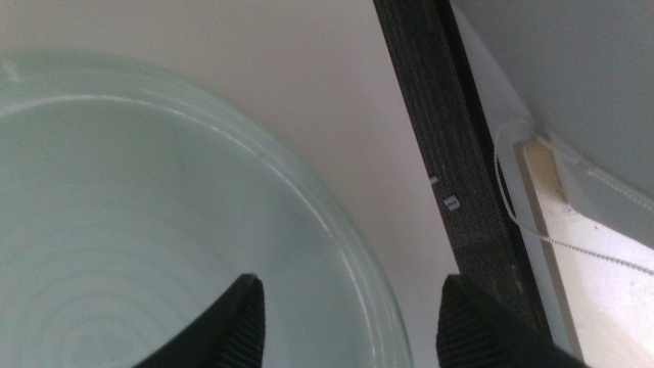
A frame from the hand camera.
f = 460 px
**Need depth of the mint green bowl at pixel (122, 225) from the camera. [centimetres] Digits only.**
14

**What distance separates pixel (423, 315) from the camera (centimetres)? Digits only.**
13

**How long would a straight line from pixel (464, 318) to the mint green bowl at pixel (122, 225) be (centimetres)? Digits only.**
10

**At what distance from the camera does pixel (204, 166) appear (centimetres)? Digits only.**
14

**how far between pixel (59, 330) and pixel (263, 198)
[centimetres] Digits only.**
8

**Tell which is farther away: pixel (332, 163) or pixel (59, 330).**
pixel (59, 330)

